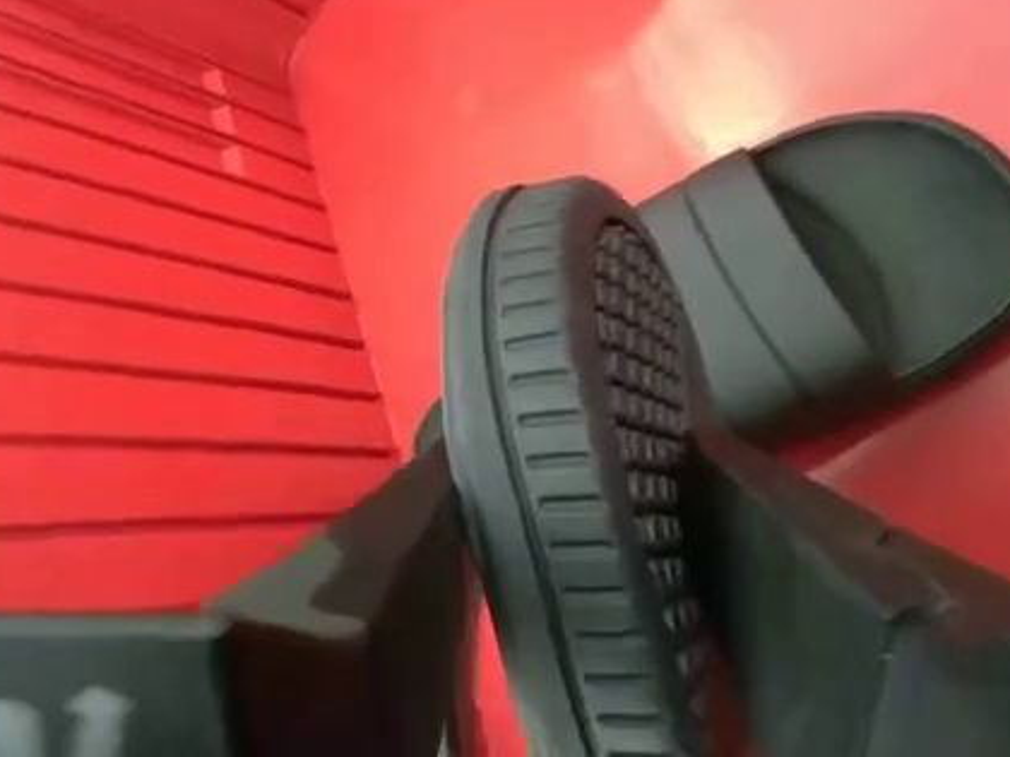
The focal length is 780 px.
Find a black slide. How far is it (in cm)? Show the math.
Position in the image: (857, 241)
Endpoints: (810, 125), (915, 388)
Size in the image = √((915 − 810)² + (388 − 125)²) = 283 px
Actual size ≈ 9.0 cm
Depth = focal length × actual size / size in the image = 780 × 9.0 / 283 = 24.8 cm
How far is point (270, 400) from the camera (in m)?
0.350
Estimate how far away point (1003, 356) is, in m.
0.234
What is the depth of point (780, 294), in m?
0.225
